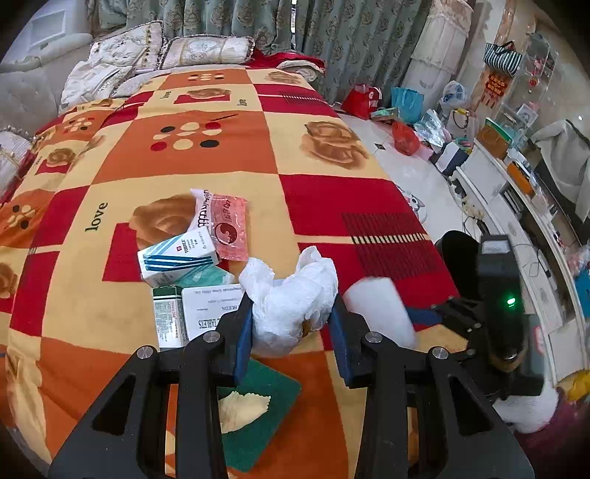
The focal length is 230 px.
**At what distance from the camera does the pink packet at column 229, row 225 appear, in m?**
0.244 m or so.

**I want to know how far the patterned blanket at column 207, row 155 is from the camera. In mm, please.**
Its depth is about 350 mm.

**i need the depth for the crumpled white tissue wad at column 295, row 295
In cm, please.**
It's about 10.6 cm away.

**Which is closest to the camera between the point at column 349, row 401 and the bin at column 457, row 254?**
The point at column 349, row 401 is closest.

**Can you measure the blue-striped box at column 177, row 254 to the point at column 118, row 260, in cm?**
Best guess: 11.8 cm.

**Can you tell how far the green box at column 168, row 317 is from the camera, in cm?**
The depth is 16.4 cm.

